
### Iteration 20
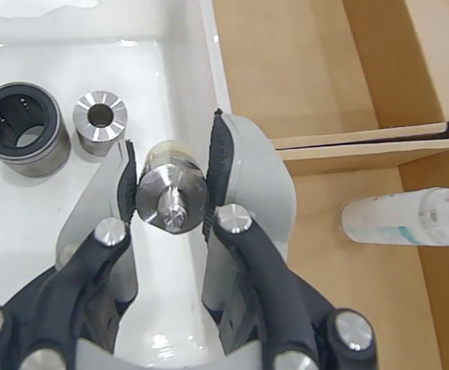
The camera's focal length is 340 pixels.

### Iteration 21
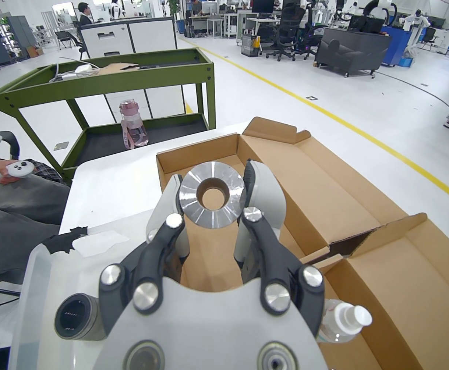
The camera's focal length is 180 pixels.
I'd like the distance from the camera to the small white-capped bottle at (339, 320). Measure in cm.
15.7
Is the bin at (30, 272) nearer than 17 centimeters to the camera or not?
no
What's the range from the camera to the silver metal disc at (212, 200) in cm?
38.8
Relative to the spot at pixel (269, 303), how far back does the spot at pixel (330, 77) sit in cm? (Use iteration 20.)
27.7
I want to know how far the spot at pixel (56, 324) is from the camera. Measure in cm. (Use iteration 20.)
6.6
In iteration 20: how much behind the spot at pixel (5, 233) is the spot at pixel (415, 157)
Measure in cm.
7.6
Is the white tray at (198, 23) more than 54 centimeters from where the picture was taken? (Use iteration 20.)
no
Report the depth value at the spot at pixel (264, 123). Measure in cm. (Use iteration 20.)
32.2
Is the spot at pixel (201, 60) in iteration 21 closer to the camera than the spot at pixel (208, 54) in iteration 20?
no
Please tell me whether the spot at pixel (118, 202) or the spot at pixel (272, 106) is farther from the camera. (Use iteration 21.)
spot at pixel (272, 106)
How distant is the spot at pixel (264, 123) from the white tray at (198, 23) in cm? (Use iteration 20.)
12.5
